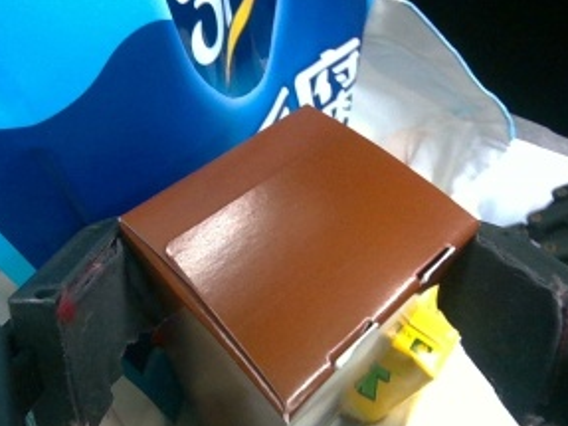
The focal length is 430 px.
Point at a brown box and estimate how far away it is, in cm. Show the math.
Pixel: (295, 238)
Edge pixels: (164, 193), (354, 341)
Span in pixels = √((354 − 164)² + (341 − 193)²) = 241 px
True span ≈ 4.5 cm
Distance from the camera = focal length × true span ÷ span in pixels = 430 × 4.5 ÷ 241 = 8.0 cm
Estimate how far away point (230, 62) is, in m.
0.116
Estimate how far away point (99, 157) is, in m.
0.089
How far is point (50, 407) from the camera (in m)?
0.070
